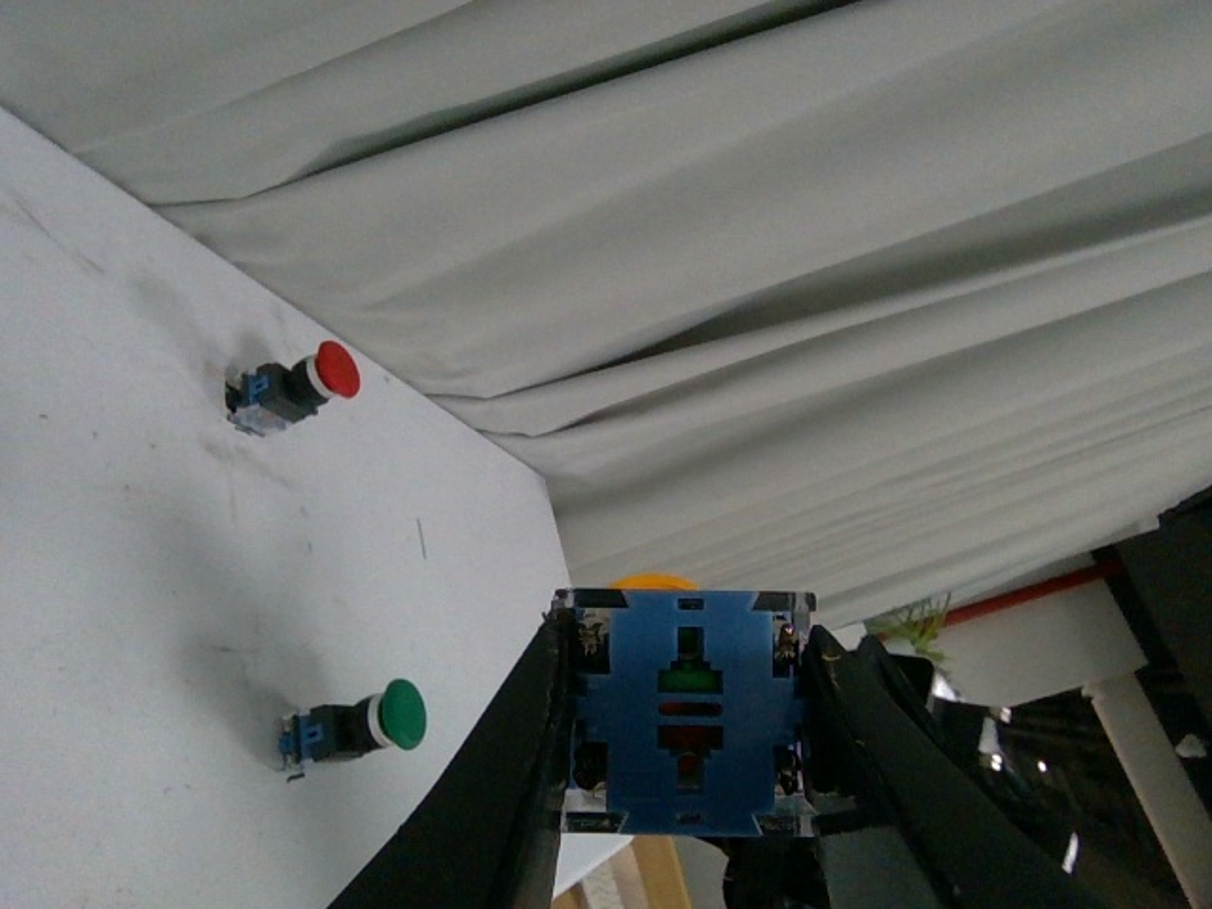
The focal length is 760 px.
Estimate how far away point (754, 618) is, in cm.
9.3
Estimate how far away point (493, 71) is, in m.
0.379
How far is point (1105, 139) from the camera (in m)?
0.556
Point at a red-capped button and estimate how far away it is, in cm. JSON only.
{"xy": [338, 374], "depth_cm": 46.0}
